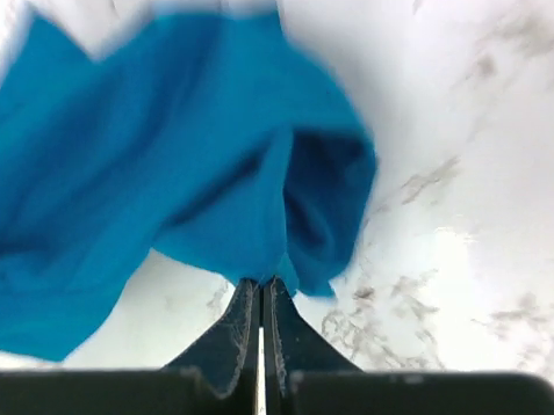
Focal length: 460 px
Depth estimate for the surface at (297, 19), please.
approx. 28.7 cm

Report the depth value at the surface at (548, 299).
approx. 25.9 cm

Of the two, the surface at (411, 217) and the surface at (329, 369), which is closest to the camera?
the surface at (329, 369)

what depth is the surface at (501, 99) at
approx. 26.0 cm

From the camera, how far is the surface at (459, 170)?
approx. 26.7 cm

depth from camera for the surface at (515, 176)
approx. 26.0 cm

